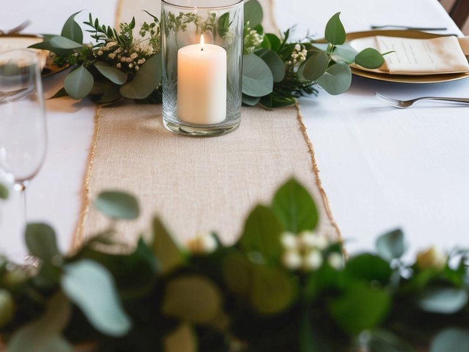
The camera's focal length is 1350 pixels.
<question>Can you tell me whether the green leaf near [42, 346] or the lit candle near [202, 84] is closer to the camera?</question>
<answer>The green leaf.</answer>
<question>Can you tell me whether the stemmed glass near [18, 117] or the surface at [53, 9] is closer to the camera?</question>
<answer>The stemmed glass near [18, 117].</answer>
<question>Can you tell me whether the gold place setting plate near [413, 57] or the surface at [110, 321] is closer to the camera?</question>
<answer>The surface at [110, 321].</answer>
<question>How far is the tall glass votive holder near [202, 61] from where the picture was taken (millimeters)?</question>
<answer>1717 millimeters.</answer>
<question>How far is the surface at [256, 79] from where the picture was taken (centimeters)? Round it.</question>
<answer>183 centimeters.</answer>
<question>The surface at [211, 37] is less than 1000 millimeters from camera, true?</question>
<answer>No.</answer>
